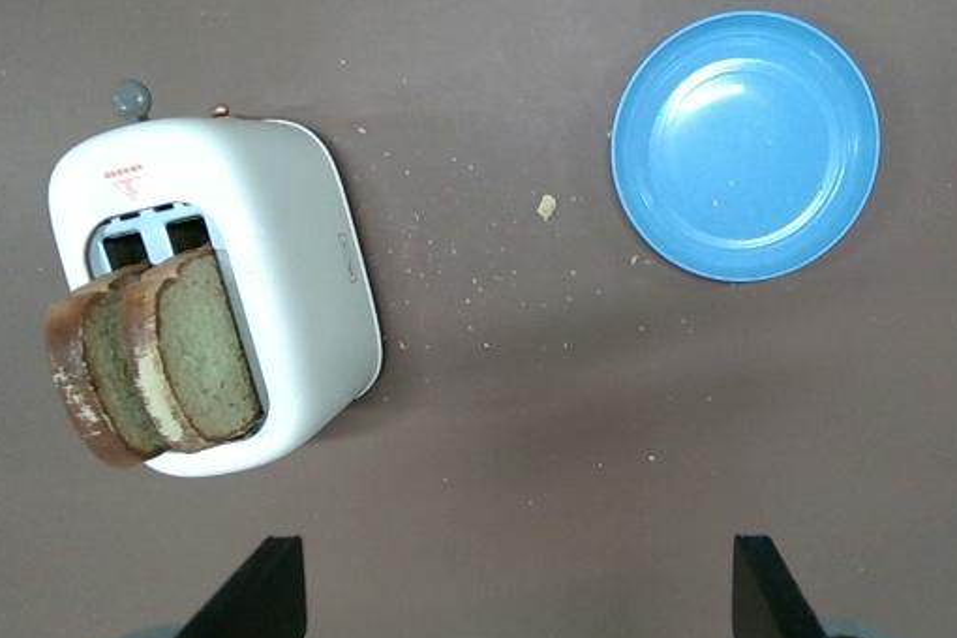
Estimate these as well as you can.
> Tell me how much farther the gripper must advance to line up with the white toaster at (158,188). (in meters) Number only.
0.27
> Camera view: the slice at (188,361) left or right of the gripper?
left
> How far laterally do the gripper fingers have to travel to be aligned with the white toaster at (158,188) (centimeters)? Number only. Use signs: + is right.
-23
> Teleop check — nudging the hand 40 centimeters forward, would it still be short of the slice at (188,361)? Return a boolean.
false
